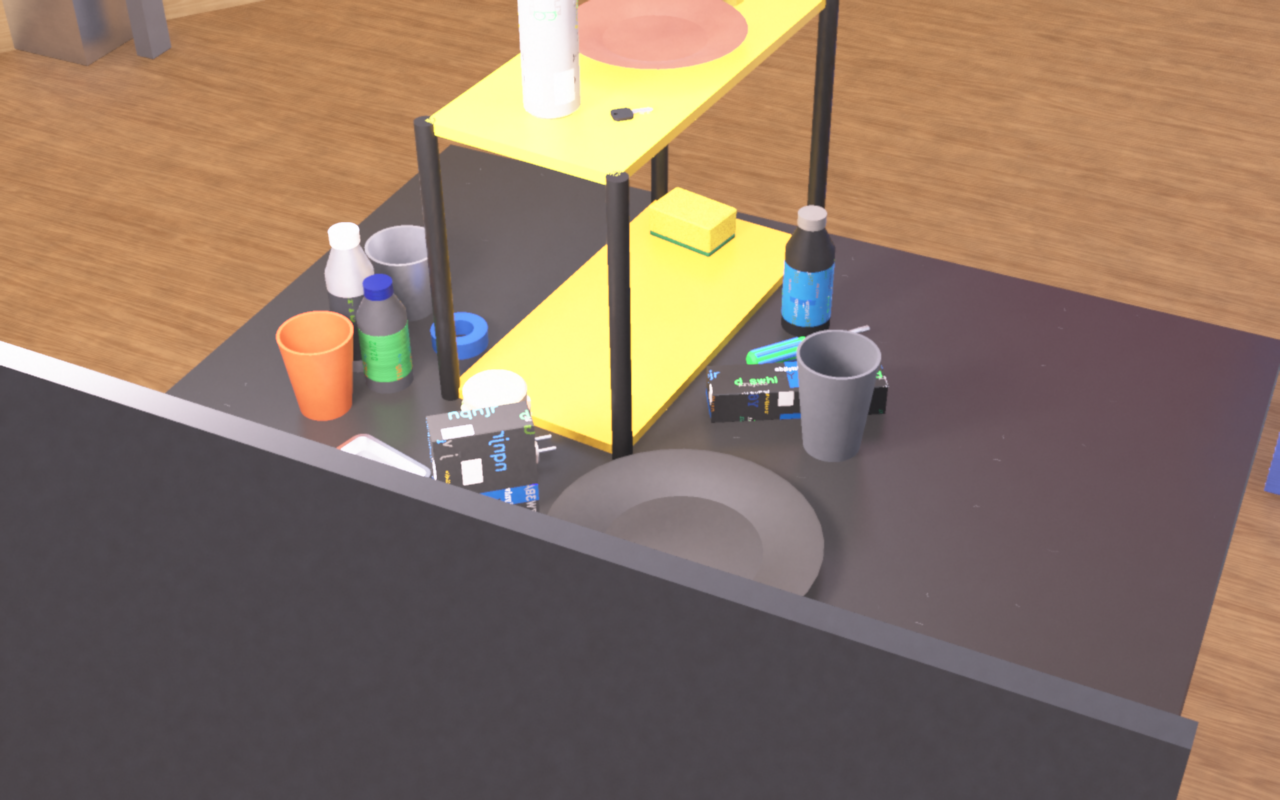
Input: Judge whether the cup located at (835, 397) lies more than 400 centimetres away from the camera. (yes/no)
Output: No.
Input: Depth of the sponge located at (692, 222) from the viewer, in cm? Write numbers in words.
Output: One hundred ninety centimetres.
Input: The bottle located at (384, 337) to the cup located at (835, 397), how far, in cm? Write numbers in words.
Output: Forty-six centimetres.
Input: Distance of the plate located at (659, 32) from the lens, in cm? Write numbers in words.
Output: One hundred sixty-seven centimetres.
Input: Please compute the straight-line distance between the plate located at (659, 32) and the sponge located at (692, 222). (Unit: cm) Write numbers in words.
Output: Twenty-nine centimetres.
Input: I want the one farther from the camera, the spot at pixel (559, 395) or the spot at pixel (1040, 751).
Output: The spot at pixel (559, 395).
